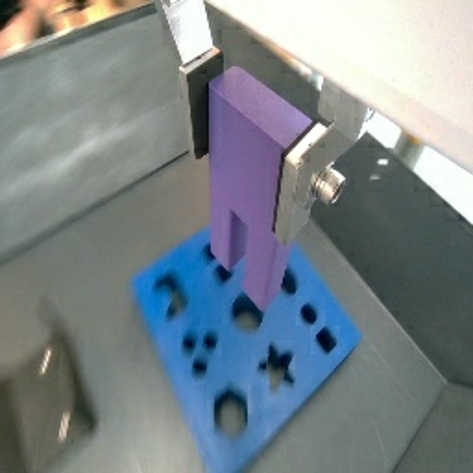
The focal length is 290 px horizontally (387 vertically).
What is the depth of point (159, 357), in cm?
40.6
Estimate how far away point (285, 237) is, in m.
0.129
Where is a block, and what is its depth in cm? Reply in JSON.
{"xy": [252, 126], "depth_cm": 12.3}
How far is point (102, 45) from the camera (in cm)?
51.8
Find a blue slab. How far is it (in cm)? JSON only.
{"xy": [194, 311], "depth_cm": 38.6}
